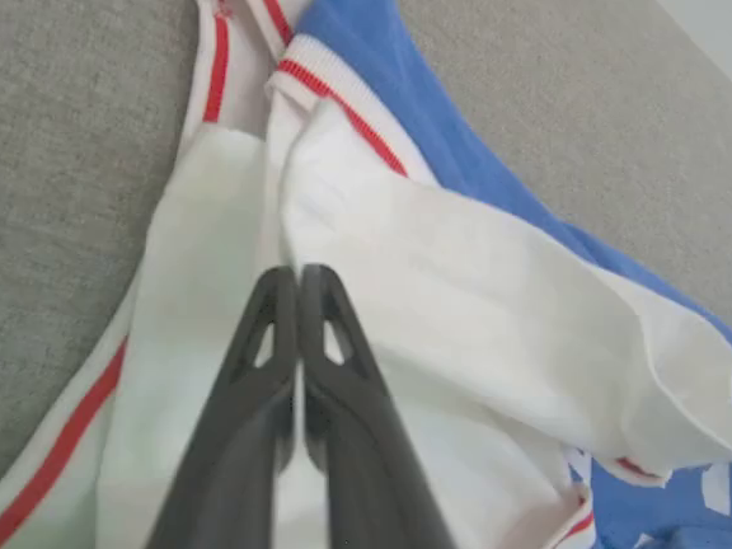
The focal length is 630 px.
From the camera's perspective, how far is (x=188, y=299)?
0.135 metres

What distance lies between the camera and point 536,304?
0.174 m

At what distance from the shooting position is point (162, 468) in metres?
0.124

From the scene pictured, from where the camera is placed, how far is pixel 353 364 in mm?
90

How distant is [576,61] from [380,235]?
0.195m

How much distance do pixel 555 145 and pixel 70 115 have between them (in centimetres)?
19.9

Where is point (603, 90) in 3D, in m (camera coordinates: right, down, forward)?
(0.113, -0.089, 0.313)

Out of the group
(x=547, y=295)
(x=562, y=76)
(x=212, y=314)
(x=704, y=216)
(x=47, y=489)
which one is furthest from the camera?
(x=704, y=216)

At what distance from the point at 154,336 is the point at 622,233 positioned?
0.742ft

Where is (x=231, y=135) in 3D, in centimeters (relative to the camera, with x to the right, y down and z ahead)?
(-3.2, -3.4, 14.6)

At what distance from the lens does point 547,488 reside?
0.191 meters

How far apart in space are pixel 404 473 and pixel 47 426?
0.084 m

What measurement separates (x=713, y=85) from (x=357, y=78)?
37.6 centimetres

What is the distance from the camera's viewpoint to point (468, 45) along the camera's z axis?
241 millimetres

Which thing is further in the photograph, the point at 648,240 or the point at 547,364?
the point at 648,240

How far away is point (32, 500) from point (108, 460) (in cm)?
1.6

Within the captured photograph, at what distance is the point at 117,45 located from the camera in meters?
0.142

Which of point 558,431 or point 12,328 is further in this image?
point 558,431

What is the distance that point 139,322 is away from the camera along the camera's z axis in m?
0.130

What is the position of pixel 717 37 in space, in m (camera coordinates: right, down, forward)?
(0.711, -0.486, 1.336)

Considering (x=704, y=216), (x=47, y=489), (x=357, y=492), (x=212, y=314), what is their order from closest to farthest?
(x=357, y=492) < (x=47, y=489) < (x=212, y=314) < (x=704, y=216)

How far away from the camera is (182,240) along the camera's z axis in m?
0.137
